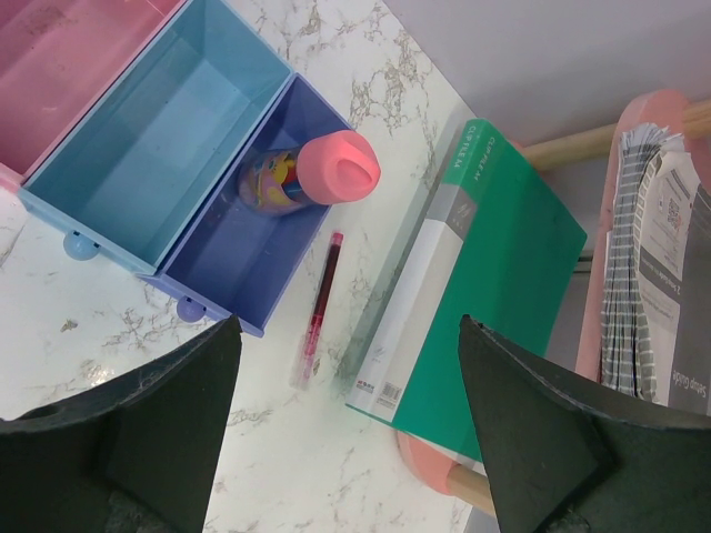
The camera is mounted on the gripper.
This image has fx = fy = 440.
Prompt: Does dragging the light blue bin at (134,171) leftward take it away from the middle of the image?
Response: Yes.

Prompt: Taking x to grow rightward, would the offset dx = x_object - x_centre for the light blue bin at (134,171) be positive or negative?
Response: Negative.

